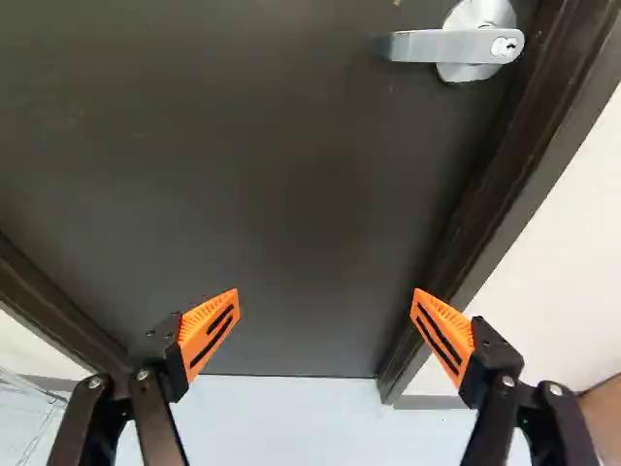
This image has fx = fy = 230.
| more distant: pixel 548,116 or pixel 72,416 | pixel 548,116 |
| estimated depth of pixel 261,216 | 415 mm |
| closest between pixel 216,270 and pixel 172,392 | pixel 172,392 |
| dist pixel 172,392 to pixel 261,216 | 328 mm |
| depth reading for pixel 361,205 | 395 mm |
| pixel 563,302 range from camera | 453 mm |
